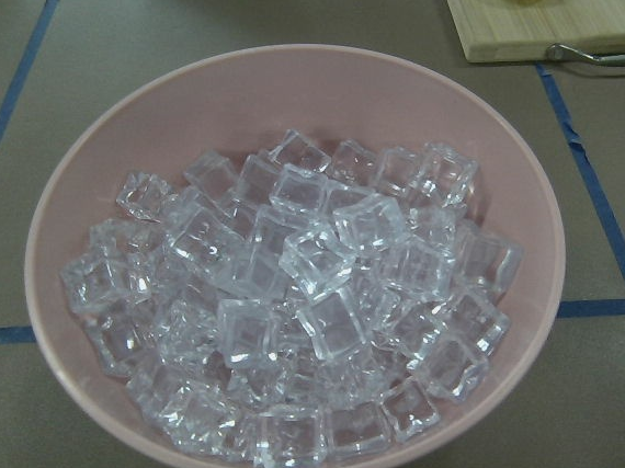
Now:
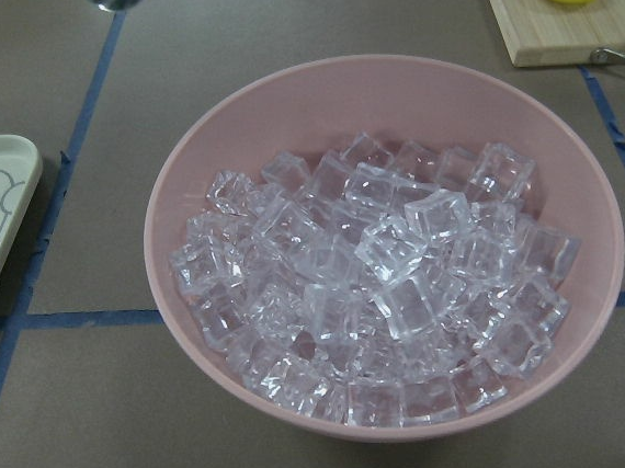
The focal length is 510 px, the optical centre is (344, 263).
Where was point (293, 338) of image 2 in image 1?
[204, 360]
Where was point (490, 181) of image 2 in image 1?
[431, 184]
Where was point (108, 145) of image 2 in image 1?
[28, 142]
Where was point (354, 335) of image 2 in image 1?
[274, 357]
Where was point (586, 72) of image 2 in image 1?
[541, 69]
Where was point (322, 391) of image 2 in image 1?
[231, 423]
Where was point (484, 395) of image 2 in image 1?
[414, 422]
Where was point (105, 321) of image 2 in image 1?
[12, 338]
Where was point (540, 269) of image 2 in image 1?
[481, 280]
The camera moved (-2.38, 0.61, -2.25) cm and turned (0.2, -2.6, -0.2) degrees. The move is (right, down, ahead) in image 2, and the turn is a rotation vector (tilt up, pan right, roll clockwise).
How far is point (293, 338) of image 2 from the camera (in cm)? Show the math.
In image 1: (204, 360)
Lens distortion: small
Corrected for the turn = (204, 360) rotated by (-0.2, 2.6, 0.2) degrees = (228, 360)
Shift in x = 228 - 293 = -65 px
Pixels from centre = 228 - 344 = -116 px
Depth = (focal length * move right - pixels from centre * move ahead) / shift = (510 * (-2.38) - (-116) * (-2.25)) / (-65) = (-1213.8 - 261) / (-65) = -1474.8 / (-65) = 22.7 cm
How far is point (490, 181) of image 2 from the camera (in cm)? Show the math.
In image 1: (431, 184)
Lens distortion: small
Corrected for the turn = (431, 184) rotated by (-0.2, 2.6, 0.2) degrees = (455, 185)
Shift in x = 455 - 490 = -35 px
Pixels from centre = 455 - 344 = 111 px
Depth = (focal length * move right - pixels from centre * move ahead) / shift = (510 * (-2.38) - 111 * (-2.25)) / (-35) = (-1213.8 - (-249.75)) / (-35) = -964.05 / (-35) = 27.5 cm
